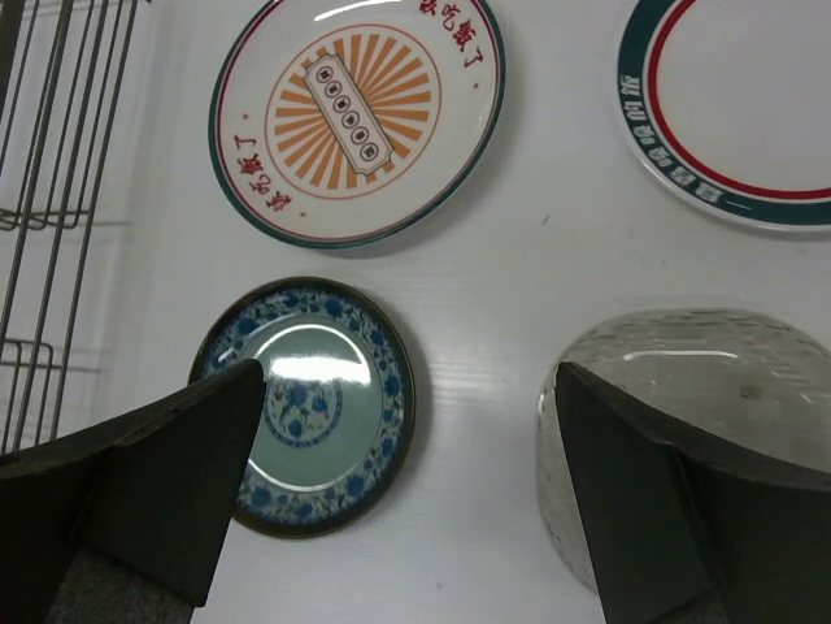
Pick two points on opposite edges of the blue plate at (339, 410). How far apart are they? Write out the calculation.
Physical size ≈ 14.6 cm
Edge pixels: (269, 283), (351, 519)
Apparent size = √((351 − 269)² + (519 − 283)²) = 250 px
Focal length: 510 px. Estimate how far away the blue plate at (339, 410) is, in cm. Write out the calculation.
Depth = focal length × physical size ÷ apparent size = 510 × 14.6 ÷ 250 = 29.8 cm
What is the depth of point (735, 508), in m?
0.063
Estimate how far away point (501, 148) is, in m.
0.305
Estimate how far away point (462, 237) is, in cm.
30.1
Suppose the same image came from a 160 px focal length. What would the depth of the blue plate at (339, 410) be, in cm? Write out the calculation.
Depth = focal length × physical size ÷ apparent size = 160 × 14.6 ÷ 250 = 9.3 cm
